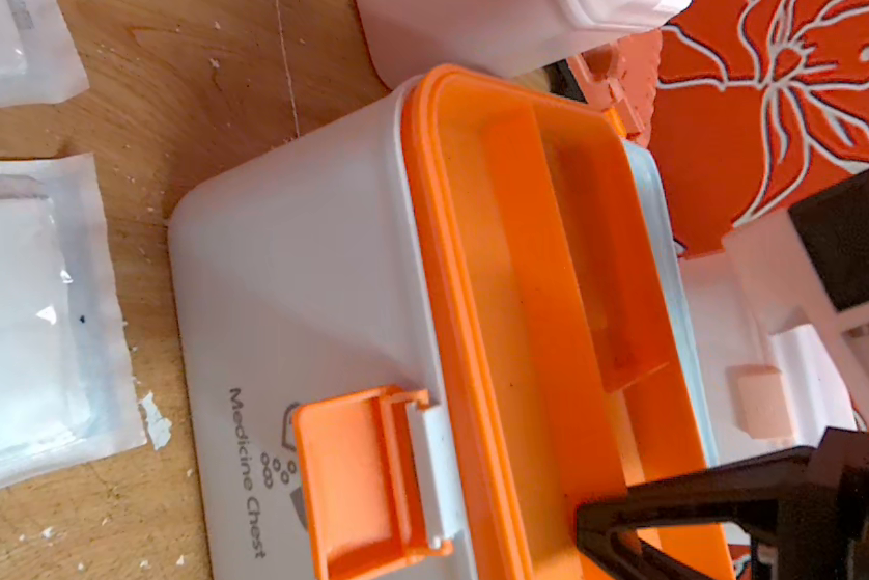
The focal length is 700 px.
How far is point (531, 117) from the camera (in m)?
0.28
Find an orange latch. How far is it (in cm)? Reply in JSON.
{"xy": [352, 433], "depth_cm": 18.7}
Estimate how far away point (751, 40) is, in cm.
81.5
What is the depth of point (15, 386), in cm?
21.8
